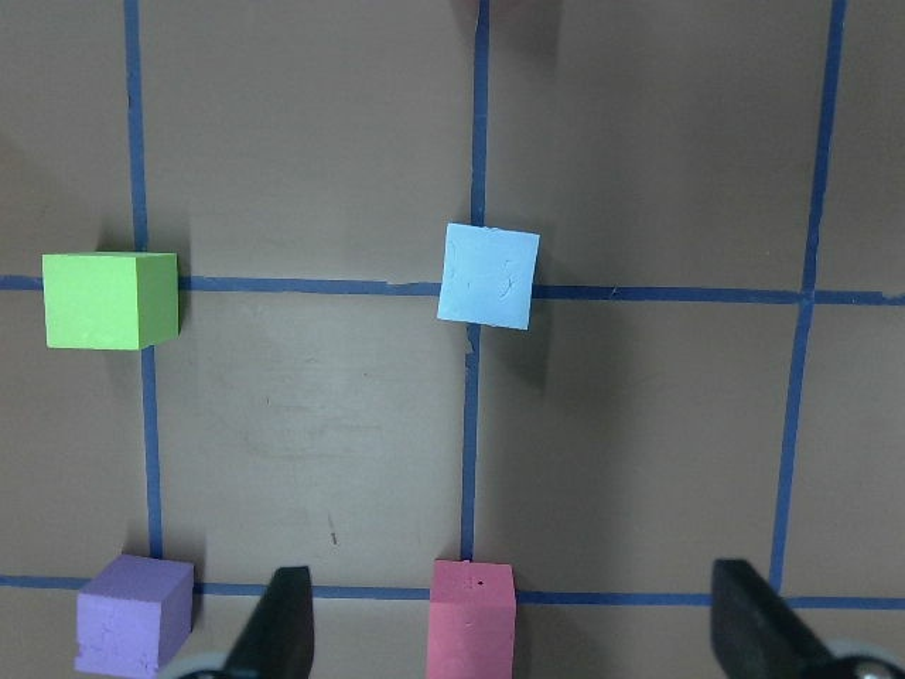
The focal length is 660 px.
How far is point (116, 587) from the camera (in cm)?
47.5
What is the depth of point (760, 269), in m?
0.469
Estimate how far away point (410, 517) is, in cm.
50.1
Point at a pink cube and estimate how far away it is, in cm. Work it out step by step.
Position in the image: (473, 594)
Edge pixels: (429, 619), (513, 623)
Apparent size = √((513 - 429)² + (623 - 619)²) = 84 px
Actual size ≈ 5.8 cm
Depth = focal length × actual size / apparent size = 660 × 5.8 / 84 = 45.6 cm
